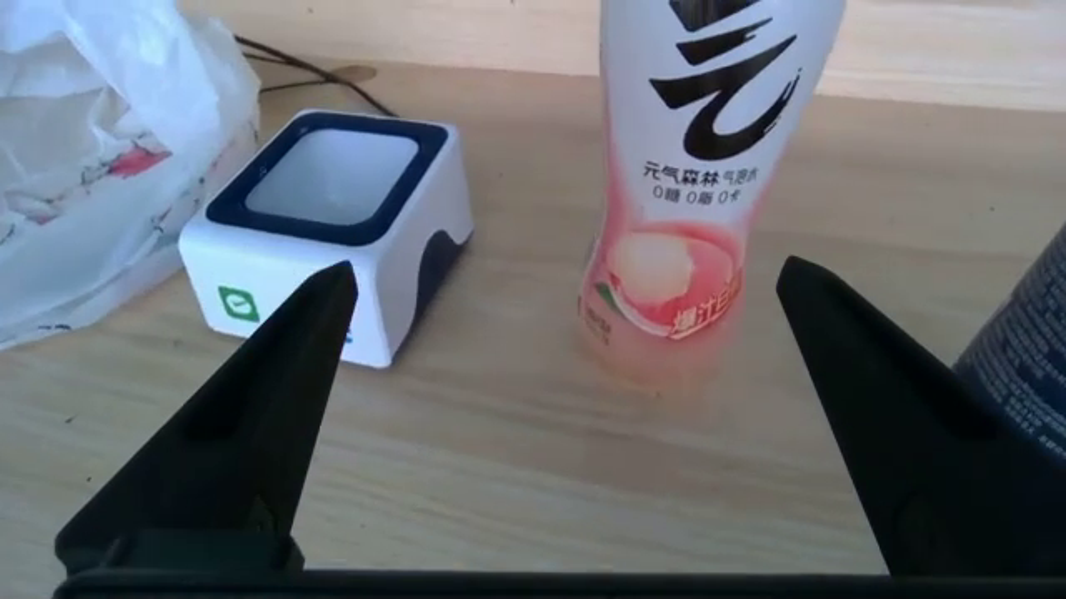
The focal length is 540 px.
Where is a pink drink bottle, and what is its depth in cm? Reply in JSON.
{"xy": [708, 183], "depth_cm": 16.3}
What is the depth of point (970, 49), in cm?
40.4
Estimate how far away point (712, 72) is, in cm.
14.0
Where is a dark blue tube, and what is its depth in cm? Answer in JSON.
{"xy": [1030, 341], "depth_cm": 17.5}
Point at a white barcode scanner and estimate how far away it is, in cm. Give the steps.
Position in the image: (333, 233)
Endpoints: (211, 201), (455, 256)
Span in pixels = √((455 − 211)² + (256 − 201)²) = 250 px
Real span ≈ 10.9 cm
Distance = focal length × real span / span in pixels = 540 × 10.9 / 250 = 23.5 cm
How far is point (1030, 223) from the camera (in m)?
0.341
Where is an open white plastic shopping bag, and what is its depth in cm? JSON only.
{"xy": [92, 167], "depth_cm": 37.6}
